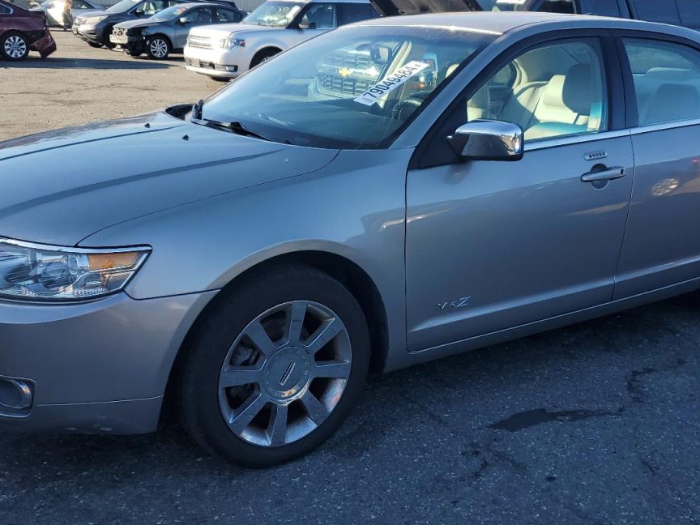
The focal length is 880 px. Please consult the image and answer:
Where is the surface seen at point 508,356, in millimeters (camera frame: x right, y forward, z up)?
(793, 4390, -472)

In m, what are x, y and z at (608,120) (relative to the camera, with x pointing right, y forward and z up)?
(1.21, 4.09, 0.66)

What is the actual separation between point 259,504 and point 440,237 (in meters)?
1.23

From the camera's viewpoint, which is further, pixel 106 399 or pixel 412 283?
pixel 412 283

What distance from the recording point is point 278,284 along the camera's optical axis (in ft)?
10.1

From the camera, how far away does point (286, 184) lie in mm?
3165

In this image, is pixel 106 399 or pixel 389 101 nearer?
pixel 106 399

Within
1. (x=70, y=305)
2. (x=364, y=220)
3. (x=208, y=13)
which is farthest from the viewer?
(x=208, y=13)

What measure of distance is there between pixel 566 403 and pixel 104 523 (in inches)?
80.5

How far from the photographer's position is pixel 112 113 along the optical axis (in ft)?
39.4

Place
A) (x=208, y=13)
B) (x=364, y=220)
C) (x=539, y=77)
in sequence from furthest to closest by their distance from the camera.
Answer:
(x=208, y=13)
(x=539, y=77)
(x=364, y=220)

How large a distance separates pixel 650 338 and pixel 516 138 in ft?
6.16

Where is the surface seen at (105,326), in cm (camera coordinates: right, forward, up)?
(-77, 278, -20)

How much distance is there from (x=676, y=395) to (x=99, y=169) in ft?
8.92

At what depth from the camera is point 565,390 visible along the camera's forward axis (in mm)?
4026

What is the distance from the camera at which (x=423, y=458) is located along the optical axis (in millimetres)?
3376

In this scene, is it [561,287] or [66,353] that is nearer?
[66,353]

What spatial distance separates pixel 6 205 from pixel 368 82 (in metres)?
1.68

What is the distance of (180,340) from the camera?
2904 mm

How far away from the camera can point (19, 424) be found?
9.46 feet

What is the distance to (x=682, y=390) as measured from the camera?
407cm

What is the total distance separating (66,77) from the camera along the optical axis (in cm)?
1673

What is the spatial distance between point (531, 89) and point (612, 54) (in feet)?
1.78
